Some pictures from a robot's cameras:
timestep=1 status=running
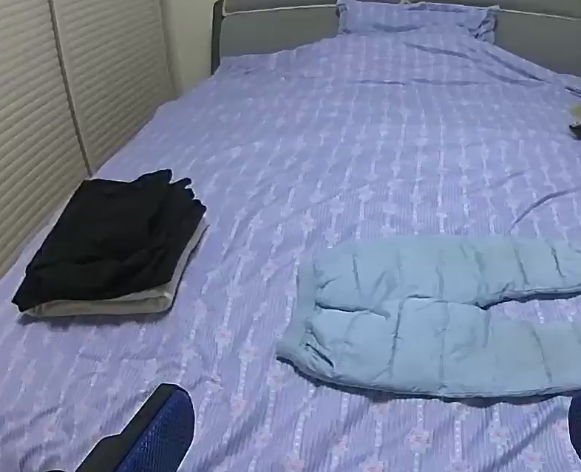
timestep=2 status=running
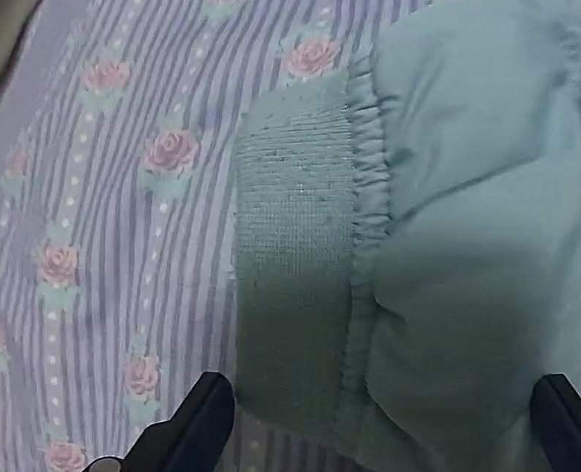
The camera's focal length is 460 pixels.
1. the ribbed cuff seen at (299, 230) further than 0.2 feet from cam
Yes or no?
Yes.
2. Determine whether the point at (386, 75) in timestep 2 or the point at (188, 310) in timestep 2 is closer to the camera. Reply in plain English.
The point at (386, 75) in timestep 2 sits closer.
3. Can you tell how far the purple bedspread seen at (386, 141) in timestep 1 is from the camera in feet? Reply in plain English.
Close to 4 feet.
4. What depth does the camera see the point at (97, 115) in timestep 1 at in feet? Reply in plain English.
I'd say 7 feet.
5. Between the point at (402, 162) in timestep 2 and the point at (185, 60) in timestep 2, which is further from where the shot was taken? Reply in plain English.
The point at (185, 60) in timestep 2 is the farther one.
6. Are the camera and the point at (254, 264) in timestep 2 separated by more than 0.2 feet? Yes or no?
Yes.
